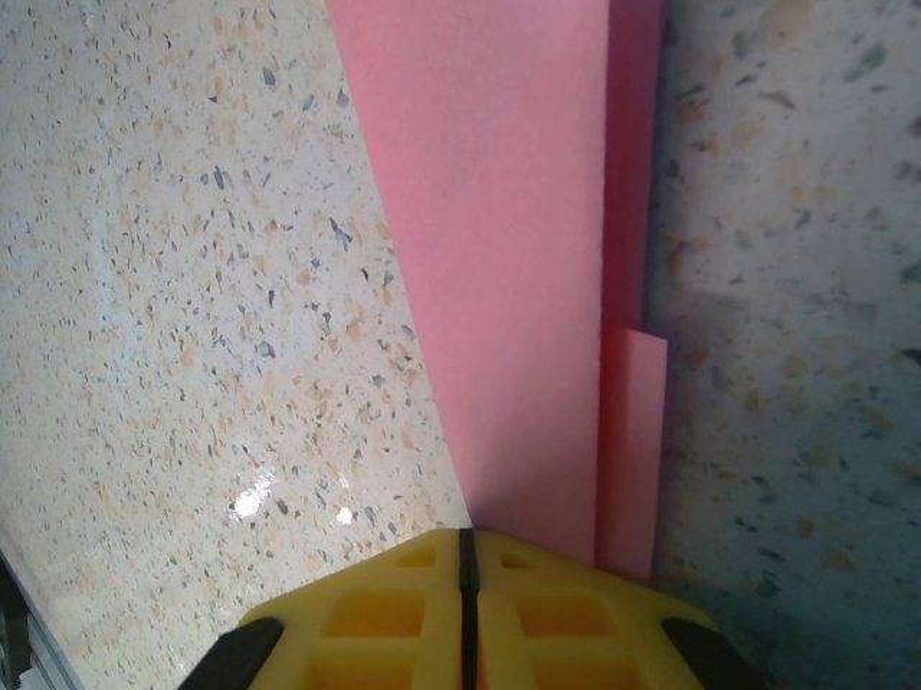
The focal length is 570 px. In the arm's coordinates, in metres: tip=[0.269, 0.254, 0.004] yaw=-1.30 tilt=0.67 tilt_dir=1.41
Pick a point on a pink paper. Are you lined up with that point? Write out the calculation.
Pink paper: at (478, 94)
Spot straight below the gripper: (476, 555)
Offset right in the picture ≈ 0.003 m
Offset up in the picture ≈ 0.072 m
Picture right, in the arm's axes = (cos(yaw), sin(yaw)) = (cos(-1.30), sin(-1.30)) = (0.267, -0.964)
Picture up, in the arm's axes = (-sin(yaw), cos(yaw)) = (0.964, 0.267)
Move = offset right × picture right + offset up × picture up = 0.003 × (0.267, -0.964) + 0.072 × (0.964, 0.267) = (0.070, 0.016) m
New position = tip + move = (0.269, 0.254) + (0.070, 0.016) = (0.339, 0.270) m
Length of the move = √(0.070² + 0.016²) = 0.072 m
Lined up (within 0.02 m)? 0.072 ≥ 0.02, so no
